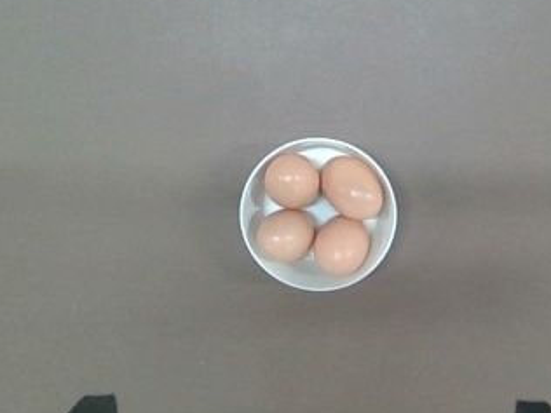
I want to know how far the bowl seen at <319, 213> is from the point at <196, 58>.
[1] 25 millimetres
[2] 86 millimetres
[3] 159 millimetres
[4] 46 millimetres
[3]
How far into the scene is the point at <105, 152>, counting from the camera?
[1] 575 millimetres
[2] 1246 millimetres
[1]
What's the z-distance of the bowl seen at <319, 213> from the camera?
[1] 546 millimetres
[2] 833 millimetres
[1]
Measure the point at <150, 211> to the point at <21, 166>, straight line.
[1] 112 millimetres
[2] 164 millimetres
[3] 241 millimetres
[1]
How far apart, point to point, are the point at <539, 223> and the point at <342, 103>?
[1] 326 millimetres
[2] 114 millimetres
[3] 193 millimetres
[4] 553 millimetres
[3]
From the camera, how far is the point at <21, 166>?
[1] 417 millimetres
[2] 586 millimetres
[2]
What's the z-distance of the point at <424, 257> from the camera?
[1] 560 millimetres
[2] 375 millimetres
[1]
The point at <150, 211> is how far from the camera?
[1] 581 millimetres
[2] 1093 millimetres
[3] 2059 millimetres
[1]
